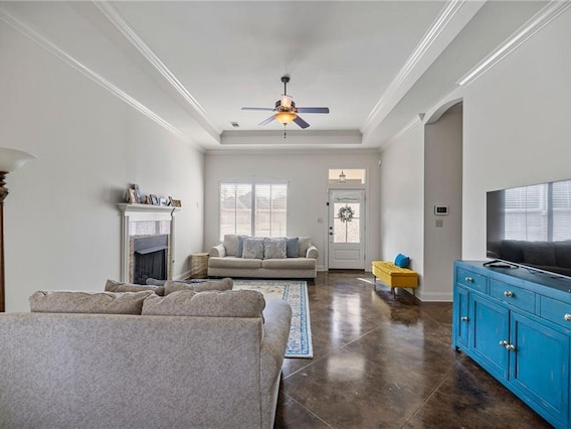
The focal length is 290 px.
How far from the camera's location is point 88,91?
3214mm

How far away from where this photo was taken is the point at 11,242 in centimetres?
237

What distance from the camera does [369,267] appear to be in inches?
274

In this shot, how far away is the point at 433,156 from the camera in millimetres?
4495

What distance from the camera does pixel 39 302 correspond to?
174 cm

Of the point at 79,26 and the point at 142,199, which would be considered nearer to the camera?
the point at 79,26

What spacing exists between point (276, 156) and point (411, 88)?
3.96 m

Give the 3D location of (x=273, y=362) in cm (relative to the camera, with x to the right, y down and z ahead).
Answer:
(-6, 82, 159)

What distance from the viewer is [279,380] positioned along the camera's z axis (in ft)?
7.84

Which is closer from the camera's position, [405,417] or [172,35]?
[405,417]

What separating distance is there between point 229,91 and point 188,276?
385cm

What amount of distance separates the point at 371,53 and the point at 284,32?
1.04 metres

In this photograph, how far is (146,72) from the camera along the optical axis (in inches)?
132

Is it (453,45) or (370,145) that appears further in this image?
(370,145)

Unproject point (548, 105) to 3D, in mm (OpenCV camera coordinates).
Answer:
(2080, -862, 2253)

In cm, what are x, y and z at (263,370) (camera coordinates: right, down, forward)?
(-12, 86, 159)

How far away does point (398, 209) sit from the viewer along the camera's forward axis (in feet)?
18.7

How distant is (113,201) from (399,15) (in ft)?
12.4

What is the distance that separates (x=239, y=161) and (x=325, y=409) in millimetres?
5961

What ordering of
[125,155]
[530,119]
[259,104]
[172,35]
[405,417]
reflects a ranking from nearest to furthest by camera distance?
1. [405,417]
2. [530,119]
3. [172,35]
4. [125,155]
5. [259,104]

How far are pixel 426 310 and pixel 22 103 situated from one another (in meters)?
5.16

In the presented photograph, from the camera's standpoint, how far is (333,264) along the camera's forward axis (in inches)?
277

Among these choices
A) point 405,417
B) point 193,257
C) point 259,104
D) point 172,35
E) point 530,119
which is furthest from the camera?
point 193,257
